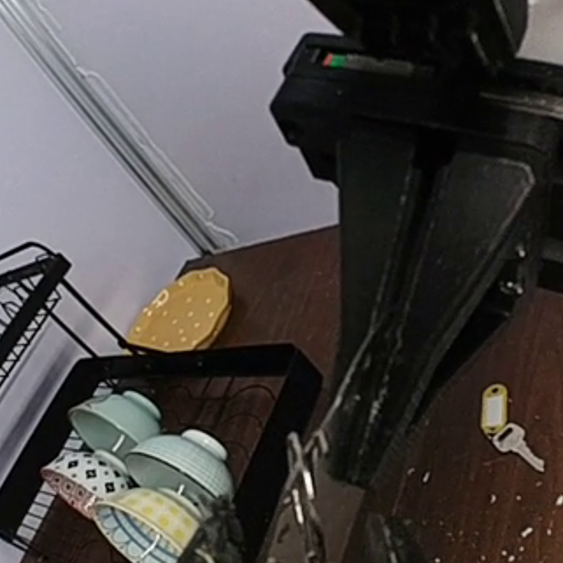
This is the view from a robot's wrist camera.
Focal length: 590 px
Would nudging the silver key located at <511, 439> a little to the left in the camera's view make the gap between the silver key located at <511, 439> and the gripper larger or smaller?
[A] larger [B] smaller
B
Which side of the silver key located at <511, 439> would you tap to send it toward the middle of the picture, left or right?
[A] left [B] right
B
